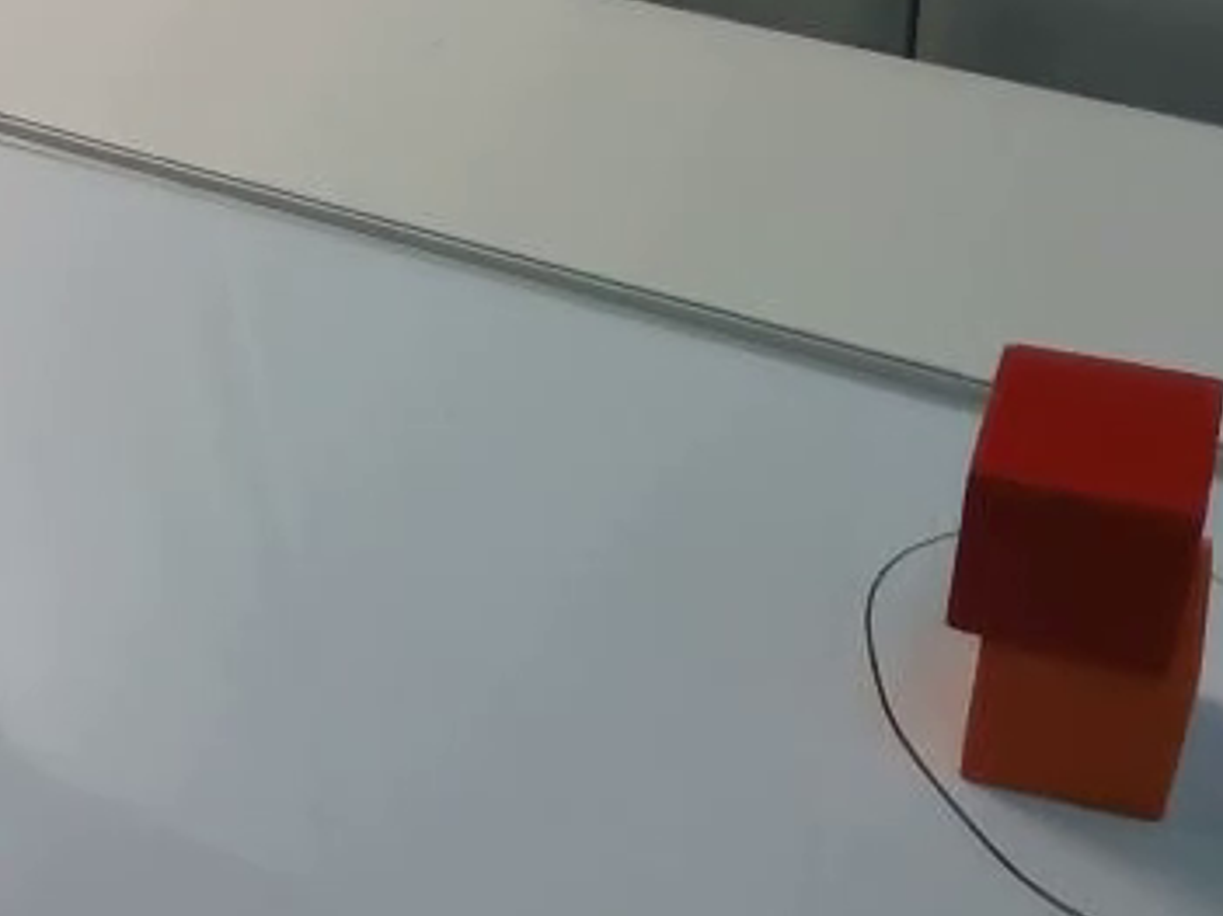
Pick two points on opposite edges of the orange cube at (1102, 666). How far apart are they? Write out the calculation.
Physical size ≈ 4.7 cm
Edges: (985, 643), (1197, 686)
Size in pixels = √((1197 − 985)² + (686 − 643)²) = 216 px
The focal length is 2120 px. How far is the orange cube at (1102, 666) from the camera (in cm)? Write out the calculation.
Distance from the camera = focal length × physical size / size in pixels = 2120 × 4.7 / 216 = 46.1 cm
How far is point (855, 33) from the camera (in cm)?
89.6
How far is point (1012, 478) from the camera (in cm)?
45.5
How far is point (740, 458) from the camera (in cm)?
62.6
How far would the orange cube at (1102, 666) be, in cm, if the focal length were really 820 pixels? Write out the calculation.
Distance from the camera = focal length × physical size / size in pixels = 820 × 4.7 / 216 = 17.8 cm
